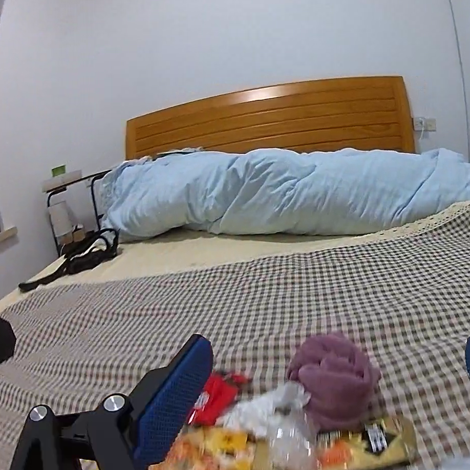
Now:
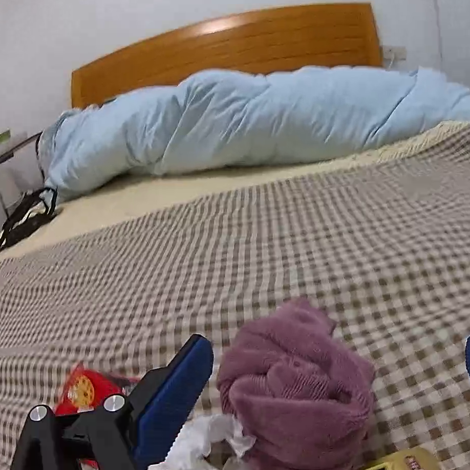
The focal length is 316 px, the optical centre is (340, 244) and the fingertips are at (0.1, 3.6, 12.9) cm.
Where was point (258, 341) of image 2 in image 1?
[316, 346]
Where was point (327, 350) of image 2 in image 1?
[352, 352]
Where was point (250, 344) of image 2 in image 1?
[311, 348]
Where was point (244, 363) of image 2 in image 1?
[307, 357]
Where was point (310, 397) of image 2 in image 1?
[341, 373]
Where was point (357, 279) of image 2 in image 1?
[375, 323]
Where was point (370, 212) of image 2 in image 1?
[390, 278]
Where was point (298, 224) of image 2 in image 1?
[337, 285]
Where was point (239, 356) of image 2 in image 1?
[304, 354]
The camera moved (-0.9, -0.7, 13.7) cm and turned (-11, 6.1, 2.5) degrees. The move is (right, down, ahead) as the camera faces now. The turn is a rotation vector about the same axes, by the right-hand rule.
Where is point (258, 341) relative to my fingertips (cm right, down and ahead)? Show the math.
Same point in image 1: (316, 346)
Lens distortion: small
Without the rotation = (316, 346) rotated by (11, -6.1, -2.5) degrees = (286, 285)
Parallax in y = 285 - 341 = -56 px
Pixels from centre = 285 - 244 = 41 px
Depth = (focal length * move down - pixels from centre * move ahead) / parallax = (316 * (-0.7) - 41 * 13.7) / (-56) = (-221.2 - 561.7) / (-56) = -782.9 / (-56) = 14.0 cm
Right of the camera: about -3.8 cm
Down from the camera: about 4.5 cm
Offset = (right, down, depth) - fingertips = (-3.8, 4.5, 14.0) - (0.1, 3.6, 12.9) = (-3.9, 0.9, 1.1) cm
Is that point where the fingertips would close? maybe
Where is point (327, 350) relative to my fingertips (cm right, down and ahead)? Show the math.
Same point in image 1: (352, 352)
Lens distortion: small
Without the rotation = (352, 352) rotated by (11, -6.1, -2.5) degrees = (322, 288)
Parallax in y = 288 - 350 = -62 px
Pixels from centre = 288 - 244 = 44 px
Depth = (focal length * move down - pixels from centre * move ahead) / parallax = (316 * (-0.7) - 44 * 13.7) / (-62) = (-221.2 - 602.8) / (-62) = -824 / (-62) = 13.3 cm
Right of the camera = (x - centre x) * depth / focal length = (327 - 340) * 13.3 / 316 = -0.5 cm
Down from the camera = (y - centre y) * depth / focal length = (350 - 244) * 13.3 / 316 = 4.5 cm
Offset = (right, down, depth) - fingertips = (-0.5, 4.5, 13.3) - (0.1, 3.6, 12.9) = (-0.6, 0.9, 0.4) cm
Is that point where the fingertips would close? maybe
